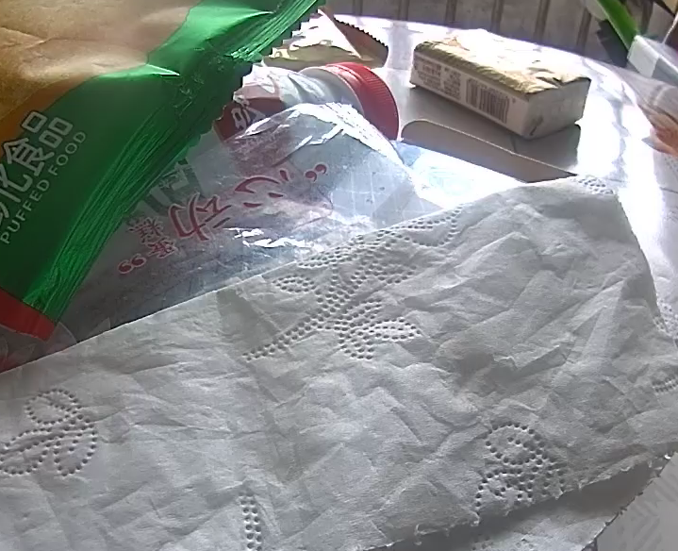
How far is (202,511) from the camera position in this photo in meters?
0.072

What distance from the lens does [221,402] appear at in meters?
0.082

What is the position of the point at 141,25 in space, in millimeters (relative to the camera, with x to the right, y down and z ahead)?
(-36, -50, 102)

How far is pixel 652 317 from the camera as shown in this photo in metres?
0.096

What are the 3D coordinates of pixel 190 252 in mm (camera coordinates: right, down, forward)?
(-29, -5, 112)

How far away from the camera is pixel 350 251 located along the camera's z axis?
0.322ft

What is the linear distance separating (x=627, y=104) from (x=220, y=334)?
1.001ft

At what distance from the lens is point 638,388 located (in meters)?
0.088

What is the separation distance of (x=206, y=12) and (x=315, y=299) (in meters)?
0.062

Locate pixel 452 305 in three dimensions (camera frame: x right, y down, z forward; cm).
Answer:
(1.8, 0.4, 9.3)

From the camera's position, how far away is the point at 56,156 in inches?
3.49

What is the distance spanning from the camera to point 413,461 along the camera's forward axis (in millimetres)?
78

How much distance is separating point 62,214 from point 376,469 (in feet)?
0.213

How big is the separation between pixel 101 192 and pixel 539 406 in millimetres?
79

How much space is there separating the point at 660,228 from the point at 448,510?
0.581ft

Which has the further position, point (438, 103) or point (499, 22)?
point (499, 22)

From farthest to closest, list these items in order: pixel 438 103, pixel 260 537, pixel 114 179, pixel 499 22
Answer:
pixel 499 22
pixel 438 103
pixel 114 179
pixel 260 537

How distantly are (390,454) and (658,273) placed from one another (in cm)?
14.9

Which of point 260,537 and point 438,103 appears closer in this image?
point 260,537

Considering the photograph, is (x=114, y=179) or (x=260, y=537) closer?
(x=260, y=537)

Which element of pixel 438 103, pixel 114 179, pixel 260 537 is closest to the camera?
pixel 260 537

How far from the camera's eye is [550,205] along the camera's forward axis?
0.350 feet

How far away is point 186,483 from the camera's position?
2.90 inches
